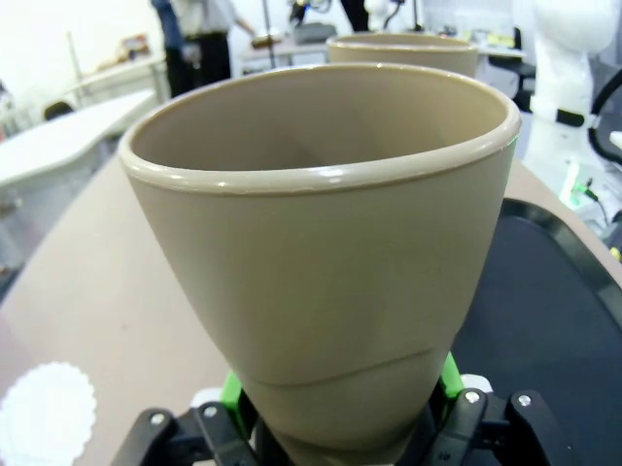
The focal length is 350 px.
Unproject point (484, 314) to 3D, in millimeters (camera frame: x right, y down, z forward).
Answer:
(114, 50, 212)

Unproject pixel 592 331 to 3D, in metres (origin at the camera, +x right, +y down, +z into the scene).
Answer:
(0.193, 0.064, 0.183)

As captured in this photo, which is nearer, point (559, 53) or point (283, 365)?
point (283, 365)

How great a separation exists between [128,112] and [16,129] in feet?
14.398

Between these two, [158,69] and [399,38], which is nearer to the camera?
[399,38]

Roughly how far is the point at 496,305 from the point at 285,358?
19.9cm

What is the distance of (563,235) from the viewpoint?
9.99 inches

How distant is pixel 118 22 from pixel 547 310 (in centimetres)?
476.7

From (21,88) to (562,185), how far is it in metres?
5.219

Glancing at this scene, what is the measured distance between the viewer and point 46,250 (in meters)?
0.331

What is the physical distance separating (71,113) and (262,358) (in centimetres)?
374.9

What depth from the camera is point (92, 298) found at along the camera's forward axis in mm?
263

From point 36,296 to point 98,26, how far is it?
14.953ft

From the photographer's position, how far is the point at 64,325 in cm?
23.9

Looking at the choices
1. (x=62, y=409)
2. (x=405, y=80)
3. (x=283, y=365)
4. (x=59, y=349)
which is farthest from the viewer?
(x=59, y=349)

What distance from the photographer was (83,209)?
400mm

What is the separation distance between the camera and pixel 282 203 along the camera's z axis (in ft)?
0.152

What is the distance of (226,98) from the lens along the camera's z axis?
9.3 cm

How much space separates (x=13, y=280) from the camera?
1055 mm

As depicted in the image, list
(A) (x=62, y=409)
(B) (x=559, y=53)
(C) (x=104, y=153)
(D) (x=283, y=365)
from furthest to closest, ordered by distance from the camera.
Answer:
(C) (x=104, y=153) > (B) (x=559, y=53) > (A) (x=62, y=409) > (D) (x=283, y=365)

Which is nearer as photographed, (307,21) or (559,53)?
(559,53)

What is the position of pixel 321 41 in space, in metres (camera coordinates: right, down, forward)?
(0.055, -1.058, 1.706)

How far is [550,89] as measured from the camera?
458mm
